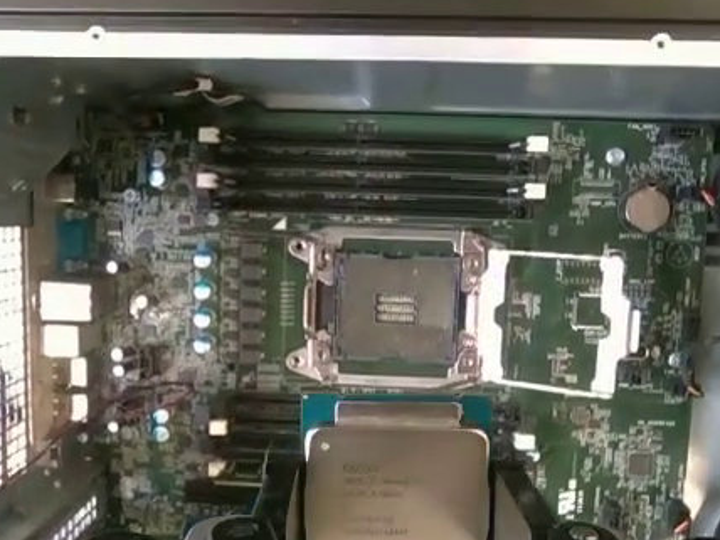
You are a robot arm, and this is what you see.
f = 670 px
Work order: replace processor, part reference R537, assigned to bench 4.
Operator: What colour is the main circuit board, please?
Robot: Green.
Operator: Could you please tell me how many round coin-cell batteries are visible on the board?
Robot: One.
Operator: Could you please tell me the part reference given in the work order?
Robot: The part reference in the work order is R537.
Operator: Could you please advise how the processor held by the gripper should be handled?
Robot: By its edges, without touching the contacts.
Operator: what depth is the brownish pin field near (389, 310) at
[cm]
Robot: 32
